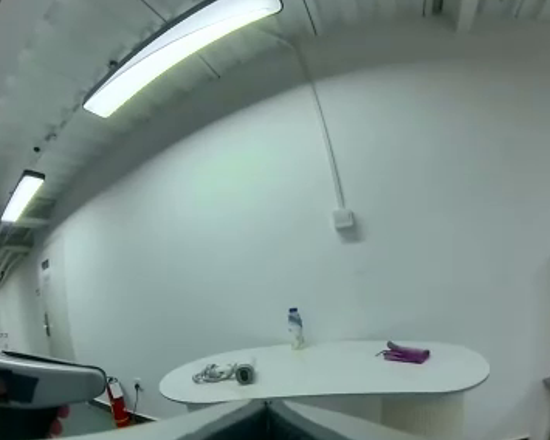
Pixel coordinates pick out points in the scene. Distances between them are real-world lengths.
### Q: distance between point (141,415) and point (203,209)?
approx. 185 centimetres

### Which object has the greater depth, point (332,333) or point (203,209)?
point (203,209)

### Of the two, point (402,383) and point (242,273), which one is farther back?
point (242,273)

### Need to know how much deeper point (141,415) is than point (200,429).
approx. 131 centimetres

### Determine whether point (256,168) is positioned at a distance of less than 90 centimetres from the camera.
no

